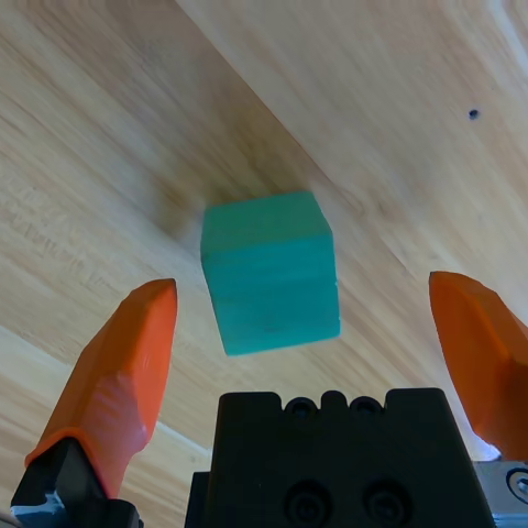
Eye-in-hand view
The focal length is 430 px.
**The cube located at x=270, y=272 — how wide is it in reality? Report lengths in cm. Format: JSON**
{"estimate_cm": 4.0}

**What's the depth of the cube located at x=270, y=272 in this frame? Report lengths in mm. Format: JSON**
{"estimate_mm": 132}

